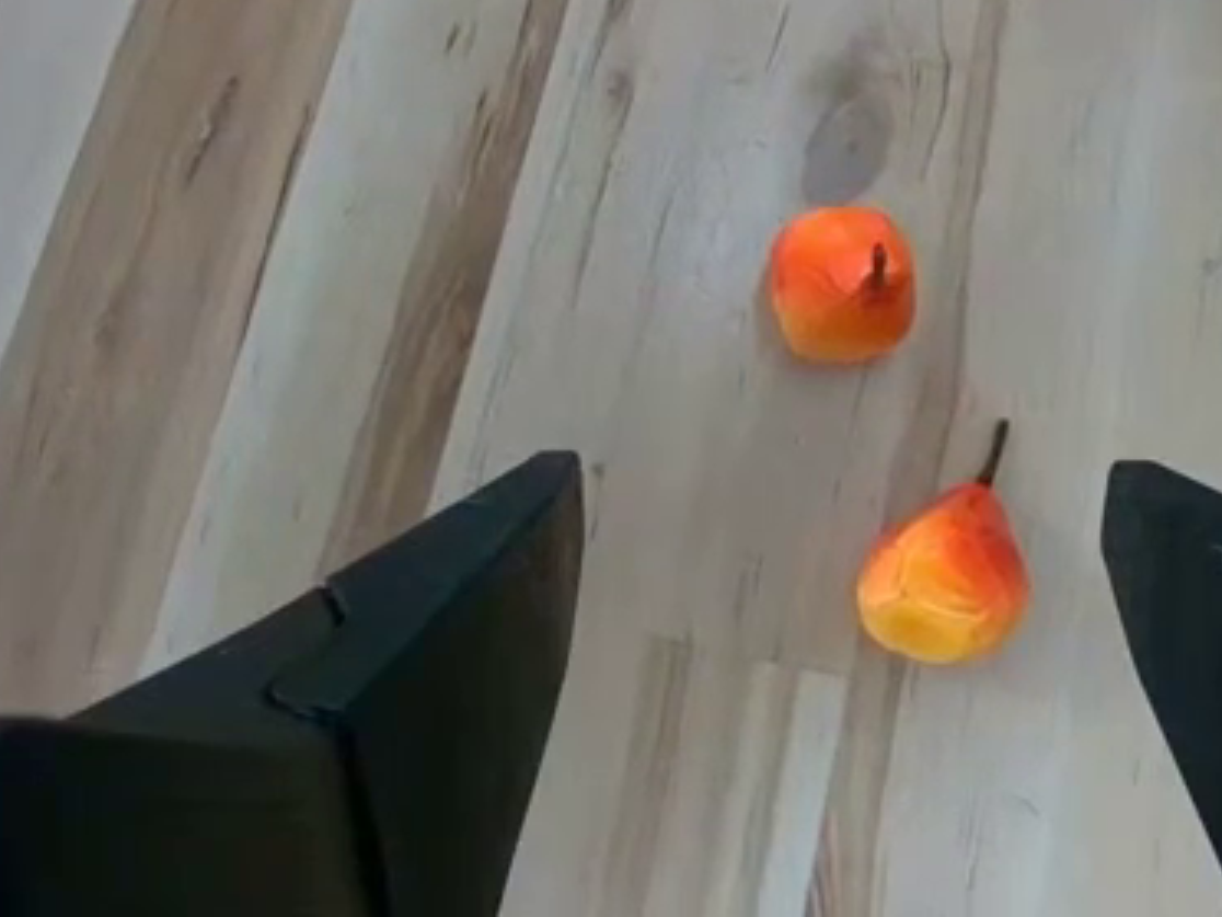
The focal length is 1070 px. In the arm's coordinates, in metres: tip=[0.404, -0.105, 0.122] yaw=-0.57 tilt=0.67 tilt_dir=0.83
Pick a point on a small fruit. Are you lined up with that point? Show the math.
Small fruit: pixel (839, 258)
Going straight down, the gripper lands at: (733, 592)
Offset right in the image ≈ 0.016 m
Offset up in the image ≈ 0.058 m
Image right, in the arm's axes = (cos(yaw), sin(yaw)) = (cos(-0.57), sin(-0.57)) = (0.842, -0.540)
Image up, in the arm's axes = (-sin(yaw), cos(yaw)) = (0.540, 0.842)
Move = offset right · image right + offset up · image up = 0.016 · (0.842, -0.540) + 0.058 · (0.540, 0.842) = (0.045, 0.040) m
Target = tip + move = (0.404, -0.105) + (0.045, 0.040) = (0.449, -0.065) m
Length of the move = √(0.045² + 0.040²) = 0.060 m
Lined up (within 0.02 m)? 0.060 ≥ 0.02, so no
